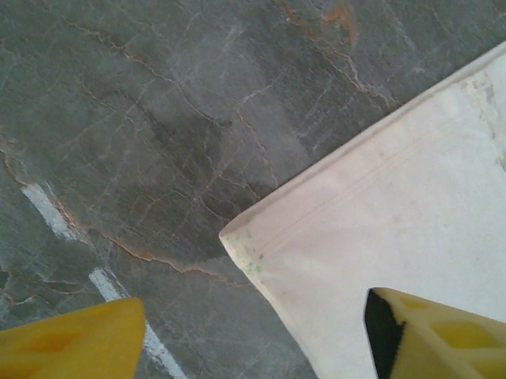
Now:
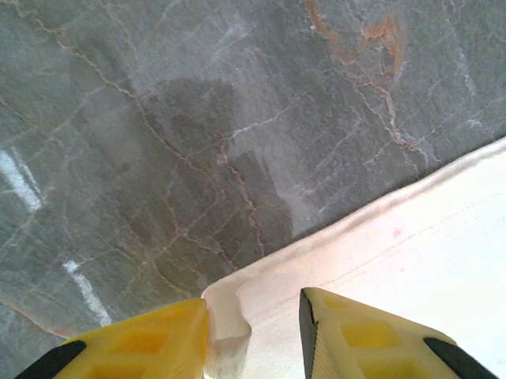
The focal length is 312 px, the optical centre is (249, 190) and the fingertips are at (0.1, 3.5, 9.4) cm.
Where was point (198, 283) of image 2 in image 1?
[233, 211]
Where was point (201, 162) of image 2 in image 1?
[224, 122]
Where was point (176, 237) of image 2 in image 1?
[214, 177]
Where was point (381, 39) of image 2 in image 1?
[337, 20]
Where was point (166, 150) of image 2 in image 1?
[200, 116]
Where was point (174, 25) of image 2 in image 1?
[195, 32]
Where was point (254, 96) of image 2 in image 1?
[254, 72]
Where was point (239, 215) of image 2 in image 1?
[256, 157]
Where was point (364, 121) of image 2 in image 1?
[335, 79]
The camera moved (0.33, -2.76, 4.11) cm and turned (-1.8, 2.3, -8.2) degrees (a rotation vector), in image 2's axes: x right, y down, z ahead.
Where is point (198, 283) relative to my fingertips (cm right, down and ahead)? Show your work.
In image 1: (233, 211)
Lens distortion: small
Corrected for the turn = (233, 211) rotated by (1.8, -2.3, 8.2) degrees = (218, 198)
Shift in y = 198 - 283 = -85 px
Pixels from centre = 198 - 190 = 8 px
Depth = (focal length * move down - pixels from centre * move ahead) / shift = (312 * (-2.76) - 8 * 4.11) / (-85) = (-861.12 - 32.88) / (-85) = -894 / (-85) = 10.5 cm
Right of the camera = (x - centre x) * depth / focal length = (198 - 249) * 10.5 / 312 = -1.7 cm
Down from the camera = (y - centre y) * depth / focal length = (283 - 190) * 10.5 / 312 = 3.1 cm
From the fingertips = (right, down, depth) - fingertips = (-1.7, 3.1, 10.5) - (0.1, 3.5, 9.4) = (-1.8, -0.4, 1.1) cm
Between the fingers? maybe
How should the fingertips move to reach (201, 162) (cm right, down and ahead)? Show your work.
In image 1: (224, 122)
Lens distortion: small
Corrected for the turn = (224, 122) rotated by (1.8, -2.3, 8.2) degrees = (222, 108)
Shift in y = 108 - 162 = -54 px
Pixels from centre = 108 - 190 = -82 px
Depth = (focal length * move down - pixels from centre * move ahead) / shift = (312 * (-2.76) - (-82) * 4.11) / (-54) = (-861.12 - (-337.02)) / (-54) = -524.1 / (-54) = 9.7 cm
Right of the camera = (x - centre x) * depth / focal length = (201 - 249) * 9.7 / 312 = -1.5 cm
Down from the camera = (y - centre y) * depth / focal length = (162 - 190) * 9.7 / 312 = -0.9 cm
From the fingertips = (right, down, depth) - fingertips = (-1.5, -0.9, 9.7) - (0.1, 3.5, 9.4) = (-1.6, -4.4, 0.3) cm
Between the fingers? no
